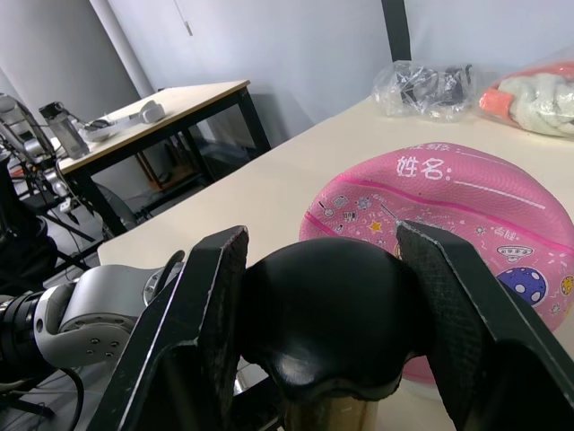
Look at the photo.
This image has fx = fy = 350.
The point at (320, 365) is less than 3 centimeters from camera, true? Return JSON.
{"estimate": false}
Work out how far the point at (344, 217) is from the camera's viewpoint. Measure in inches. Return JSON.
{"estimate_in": 9.5}
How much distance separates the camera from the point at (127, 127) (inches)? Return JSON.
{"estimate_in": 51.3}
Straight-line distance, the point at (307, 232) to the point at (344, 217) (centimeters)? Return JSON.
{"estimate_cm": 3.0}
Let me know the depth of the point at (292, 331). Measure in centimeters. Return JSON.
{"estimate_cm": 6.8}
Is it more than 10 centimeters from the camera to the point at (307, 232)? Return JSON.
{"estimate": true}
